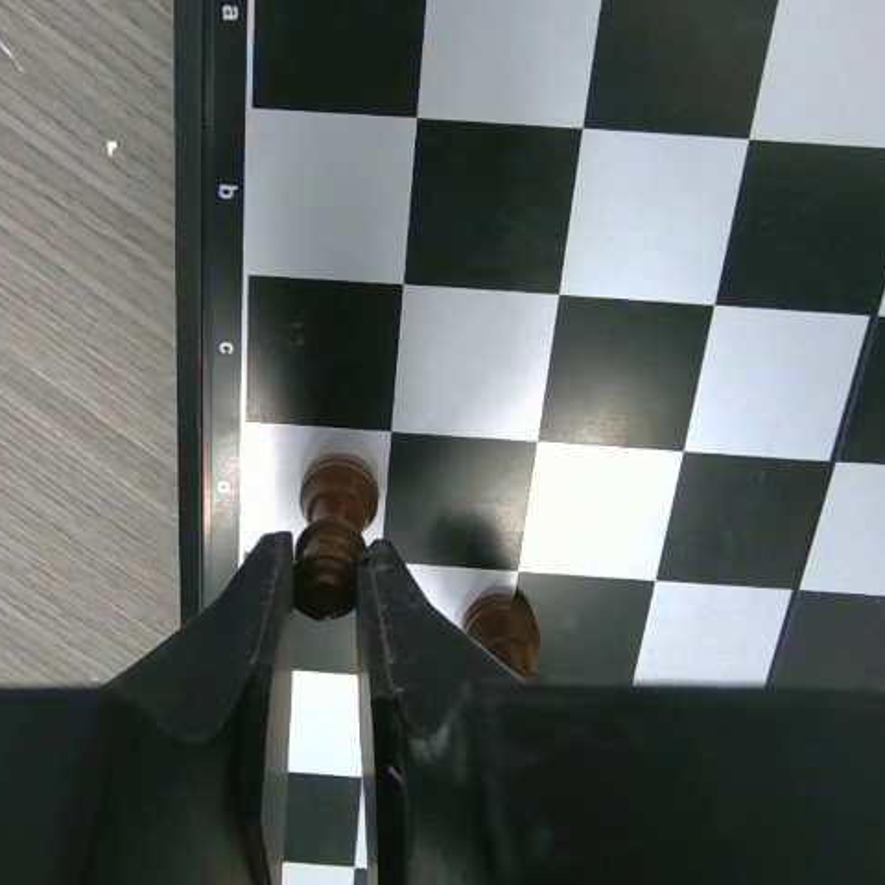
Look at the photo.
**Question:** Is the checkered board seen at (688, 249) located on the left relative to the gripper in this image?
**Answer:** No

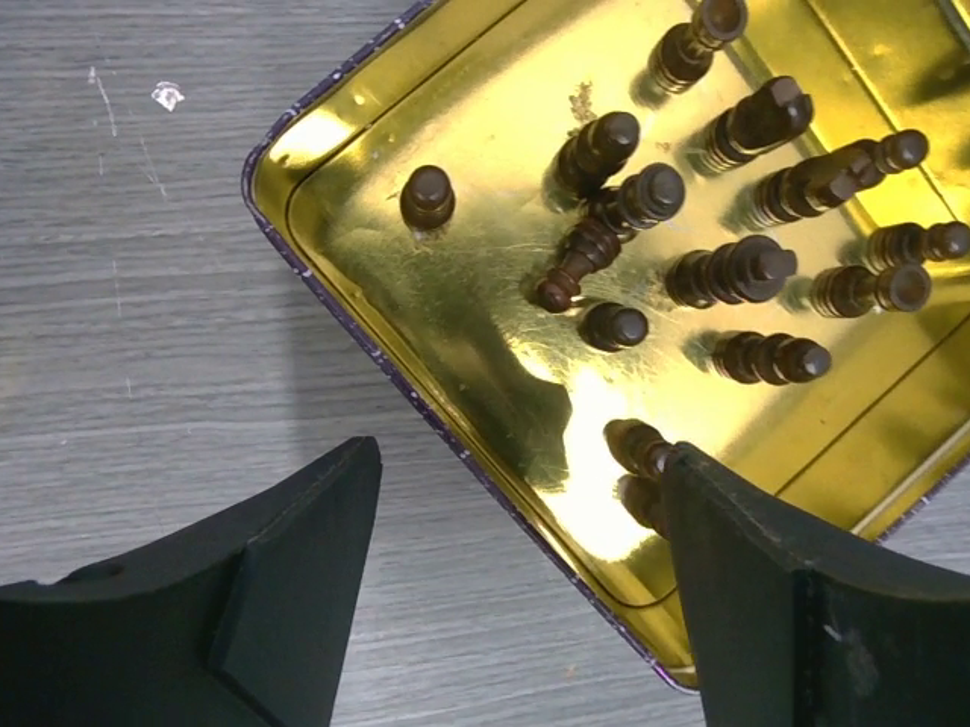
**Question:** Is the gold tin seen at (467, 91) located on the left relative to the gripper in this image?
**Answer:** Yes

